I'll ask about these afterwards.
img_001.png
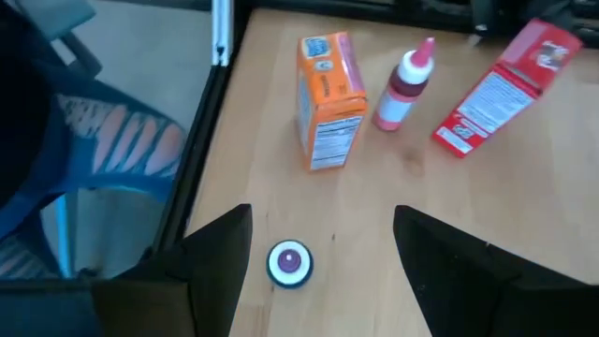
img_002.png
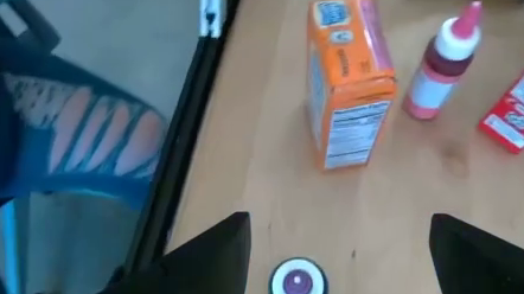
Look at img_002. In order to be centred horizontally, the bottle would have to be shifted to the left.
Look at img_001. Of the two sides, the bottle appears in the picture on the right.
